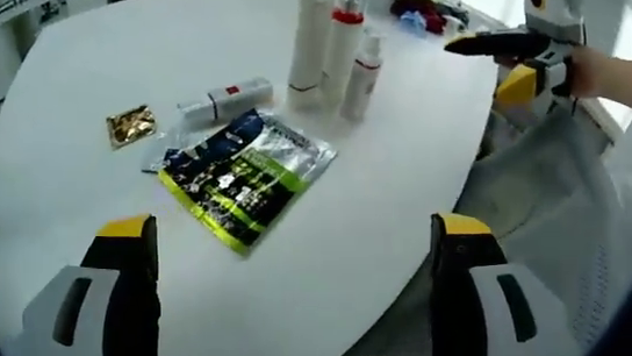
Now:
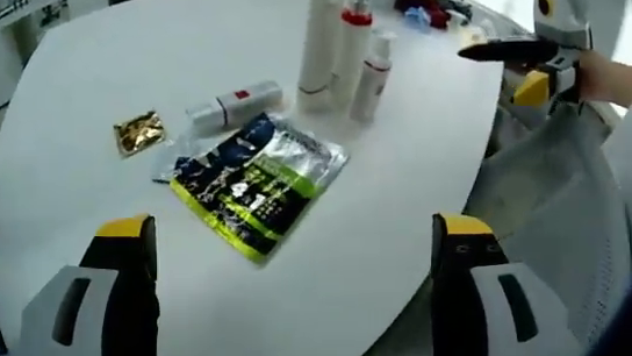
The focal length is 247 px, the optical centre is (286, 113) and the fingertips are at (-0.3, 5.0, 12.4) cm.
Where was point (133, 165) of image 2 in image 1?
[123, 156]
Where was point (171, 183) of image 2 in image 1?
[159, 173]
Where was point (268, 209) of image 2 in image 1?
[254, 202]
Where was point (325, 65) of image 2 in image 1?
[316, 63]
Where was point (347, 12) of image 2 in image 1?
[338, 10]
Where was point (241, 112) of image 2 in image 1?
[231, 108]
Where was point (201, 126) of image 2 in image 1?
[192, 120]
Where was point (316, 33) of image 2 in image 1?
[306, 31]
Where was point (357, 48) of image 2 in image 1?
[347, 46]
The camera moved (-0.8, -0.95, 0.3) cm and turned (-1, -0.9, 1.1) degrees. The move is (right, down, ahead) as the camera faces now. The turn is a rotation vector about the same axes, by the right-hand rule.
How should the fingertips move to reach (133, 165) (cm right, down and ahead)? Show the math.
Same point in image 1: (123, 156)
Lens distortion: noticeable, but triangulation still works here
Without the rotation = (123, 156) rotated by (1, 0.9, -1.1) degrees = (130, 154)
Disparity in y = 154 - 165 = -11 px
Pixels from centre = 154 - 113 = 41 px
Depth = (focal length * move down - pixels from centre * move ahead) / disparity = (247 * (-0.95) - 41 * 0.3) / (-11) = (-234.65 - 12.3) / (-11) = -246.95 / (-11) = 22.4 cm
Right of the camera ≈ -16.5 cm
Down from the camera ≈ 5.6 cm
Offset = (right, down, depth) - fingertips = (-16.5, 5.6, 22.4) - (-0.3, 5.0, 12.4) = (-16.2, 0.6, 10.0) cm
Would the fingertips close on that exact spot? no
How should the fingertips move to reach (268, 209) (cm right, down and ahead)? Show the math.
Same point in image 1: (254, 202)
Lens distortion: too large to triangulate
Depth by eye ≈ 20.8 cm
Right of the camera ≈ -1.6 cm
Down from the camera ≈ 8.6 cm
Offset = (right, down, depth) - fingertips = (-1.6, 8.6, 20.8) - (-0.3, 5.0, 12.4) = (-1.3, 3.6, 8.4) cm
Would the fingertips close on that exact spot? no
